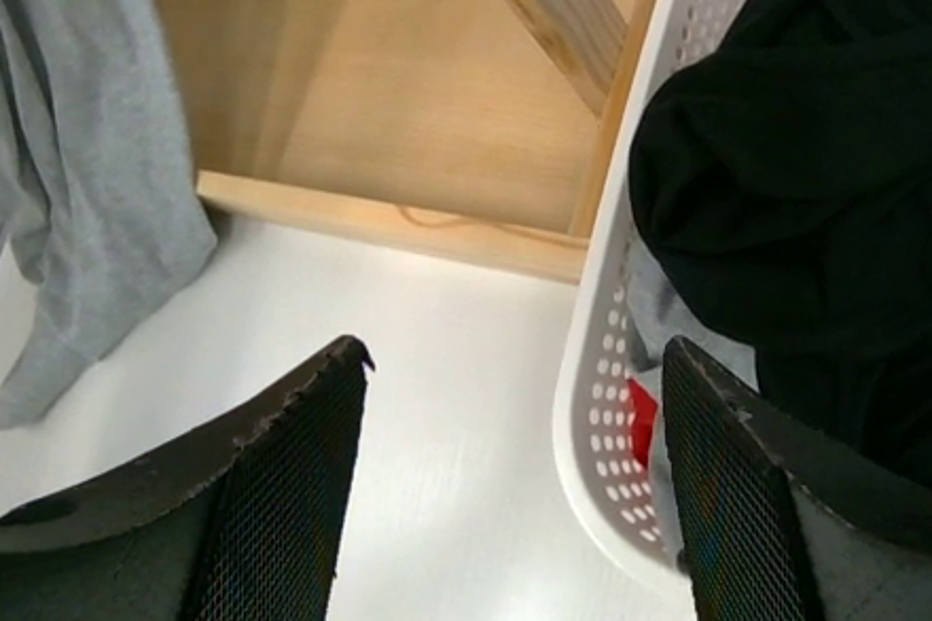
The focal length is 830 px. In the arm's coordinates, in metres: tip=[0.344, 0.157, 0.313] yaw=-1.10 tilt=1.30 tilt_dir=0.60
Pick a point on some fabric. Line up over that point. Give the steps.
Fabric: at (907, 185)
Going straight down, the gripper lands at: (769, 495)
Offset right in the image ≈ 0.075 m
Offset up in the image ≈ 0.075 m
Image right, in the arm's axes = (cos(yaw), sin(yaw)) = (cos(-1.10), sin(-1.10)) = (0.454, -0.891)
Image up, in the arm's axes = (-sin(yaw), cos(yaw)) = (0.891, 0.454)
Move = offset right × image right + offset up × image up = 0.075 × (0.454, -0.891) + 0.075 × (0.891, 0.454) = (0.101, -0.033) m
Goal = tip + move = (0.344, 0.157) + (0.101, -0.033) = (0.445, 0.124) m
Length of the move = √(0.101² + (-0.033)²) = 0.106 m
Lined up to begin with (within 0.02 m)? 0.106 ≥ 0.02, so no
